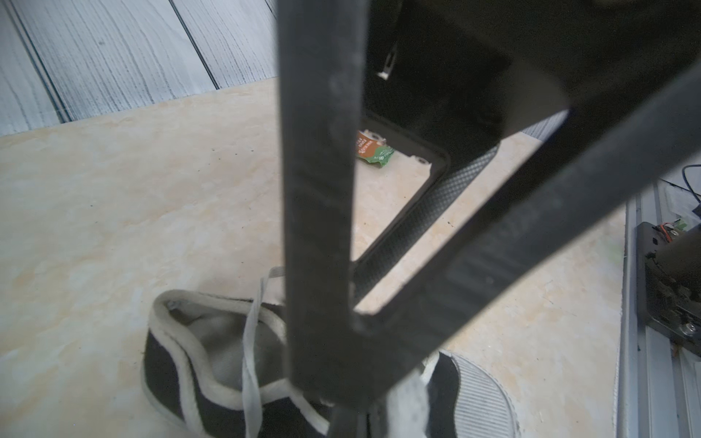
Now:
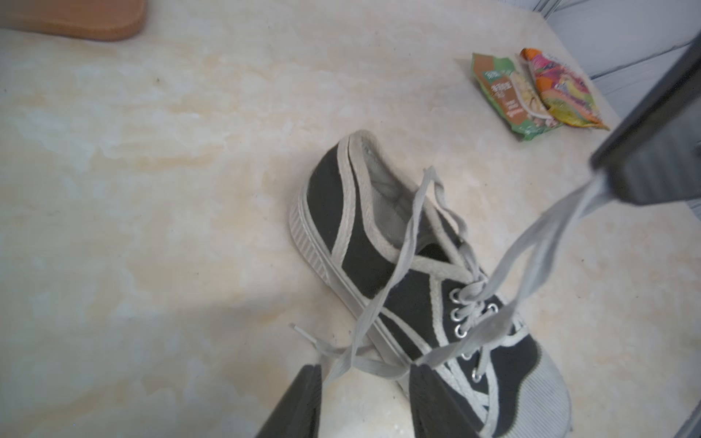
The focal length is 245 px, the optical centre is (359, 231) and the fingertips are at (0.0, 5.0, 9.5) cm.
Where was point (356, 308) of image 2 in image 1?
out of view
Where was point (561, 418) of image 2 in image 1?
[504, 424]
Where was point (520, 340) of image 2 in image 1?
[433, 369]
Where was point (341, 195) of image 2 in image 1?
[173, 366]
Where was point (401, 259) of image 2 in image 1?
[245, 403]
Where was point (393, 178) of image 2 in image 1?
[223, 311]
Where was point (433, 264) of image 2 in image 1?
[286, 385]
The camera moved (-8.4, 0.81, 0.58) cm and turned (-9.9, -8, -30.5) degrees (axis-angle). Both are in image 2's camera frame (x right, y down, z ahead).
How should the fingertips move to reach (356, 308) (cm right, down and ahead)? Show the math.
Same point in image 1: out of view, so can't triangulate
Estimated depth: about 16.2 cm
Right of the camera: about -0.2 cm
Down from the camera: about 4.8 cm
Offset = (right, down, depth) - fingertips = (-0.2, 4.8, 16.2) - (0.0, 5.0, 9.5) = (-0.2, -0.2, 6.7) cm
Is that point where the fingertips would close? no
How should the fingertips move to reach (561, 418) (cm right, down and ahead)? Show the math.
Same point in image 1: (504, 424)
Lens distortion: small
With the camera's turn undone = (504, 424) rotated by (9.9, 8, 30.5) degrees = (426, 423)
Disparity in x = 426 - 561 = -135 px
Pixels from centre = 426 - 359 = 67 px
Depth = (focal length * move right - pixels from centre * move ahead) / disparity = (245 * (-8.4) - 67 * 0.58) / (-135) = (-2058 - 38.86) / (-135) = -2096.86 / (-135) = 15.5 cm
Right of the camera: about 12.8 cm
Down from the camera: about 11.1 cm
Offset = (right, down, depth) - fingertips = (12.8, 11.1, 15.5) - (0.0, 5.0, 9.5) = (12.8, 6.1, 6.0) cm
Is that point where the fingertips would close? no
